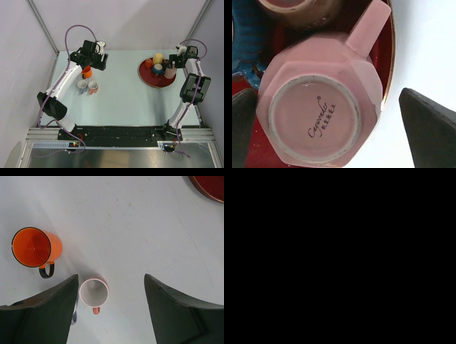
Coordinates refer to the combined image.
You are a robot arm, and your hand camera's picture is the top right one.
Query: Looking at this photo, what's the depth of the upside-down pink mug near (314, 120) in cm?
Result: 13.0
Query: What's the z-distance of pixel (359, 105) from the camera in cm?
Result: 12.8
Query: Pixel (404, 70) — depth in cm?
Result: 24.0
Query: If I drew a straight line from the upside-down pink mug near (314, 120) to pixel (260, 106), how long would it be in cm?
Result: 2.9
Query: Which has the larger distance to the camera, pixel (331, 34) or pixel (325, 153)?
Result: pixel (331, 34)
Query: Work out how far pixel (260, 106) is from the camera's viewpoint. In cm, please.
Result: 13.1
